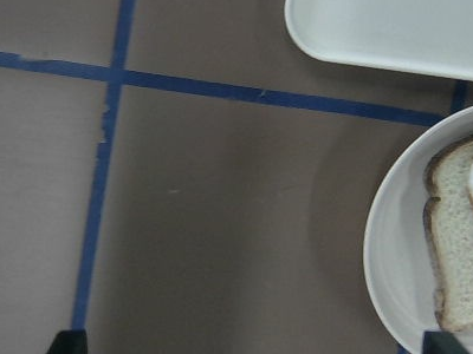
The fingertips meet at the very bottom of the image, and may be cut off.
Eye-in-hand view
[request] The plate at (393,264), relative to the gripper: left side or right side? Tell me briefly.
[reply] The plate at (393,264) is positioned to the gripper's right.
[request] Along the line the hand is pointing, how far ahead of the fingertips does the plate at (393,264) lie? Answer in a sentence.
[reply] The approach-axis offset between the TCP and the plate at (393,264) is 22.9 centimetres.
